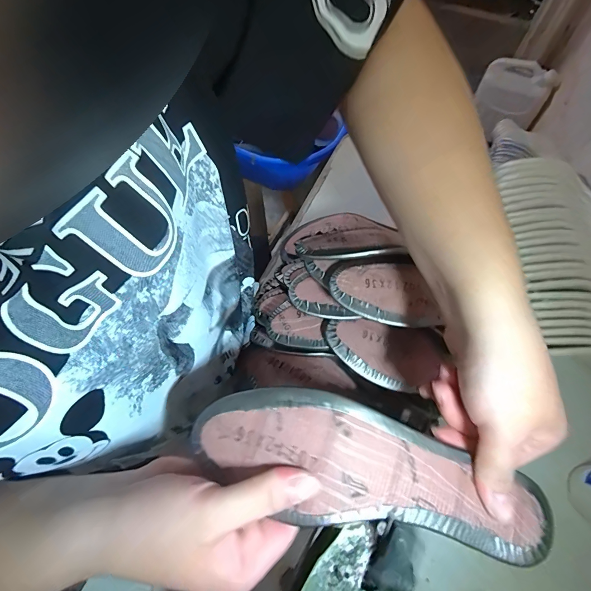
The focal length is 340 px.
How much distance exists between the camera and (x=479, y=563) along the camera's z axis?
1.119 feet

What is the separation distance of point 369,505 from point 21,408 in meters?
0.190

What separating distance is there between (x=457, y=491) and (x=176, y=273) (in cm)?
22.1

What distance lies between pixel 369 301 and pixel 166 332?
175mm

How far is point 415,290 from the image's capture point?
321mm

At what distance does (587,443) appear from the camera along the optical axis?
0.434 meters

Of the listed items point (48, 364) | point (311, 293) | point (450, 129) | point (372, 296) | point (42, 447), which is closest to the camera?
point (48, 364)

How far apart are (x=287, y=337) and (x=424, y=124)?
0.224m

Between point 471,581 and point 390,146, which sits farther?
point 471,581

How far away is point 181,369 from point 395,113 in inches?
10.04

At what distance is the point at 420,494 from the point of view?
205mm

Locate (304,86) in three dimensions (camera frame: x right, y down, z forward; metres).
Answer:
(0.007, -0.153, 0.251)

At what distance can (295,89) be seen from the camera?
0.255m

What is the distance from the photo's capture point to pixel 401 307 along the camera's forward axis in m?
0.312

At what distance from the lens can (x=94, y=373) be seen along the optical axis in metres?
0.196

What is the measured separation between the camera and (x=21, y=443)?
0.180 m

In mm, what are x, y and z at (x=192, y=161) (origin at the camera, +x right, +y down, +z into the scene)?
(-68, -89, 228)

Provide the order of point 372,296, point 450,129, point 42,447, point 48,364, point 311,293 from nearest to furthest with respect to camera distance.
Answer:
point 48,364
point 42,447
point 450,129
point 372,296
point 311,293

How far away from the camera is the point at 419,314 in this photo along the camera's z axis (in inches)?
12.25

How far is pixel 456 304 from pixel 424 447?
0.091 m

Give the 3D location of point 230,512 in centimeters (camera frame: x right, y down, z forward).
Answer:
(-3.4, 11.3, 17.9)

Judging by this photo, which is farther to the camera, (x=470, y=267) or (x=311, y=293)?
(x=311, y=293)

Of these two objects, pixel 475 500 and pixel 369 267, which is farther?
pixel 369 267
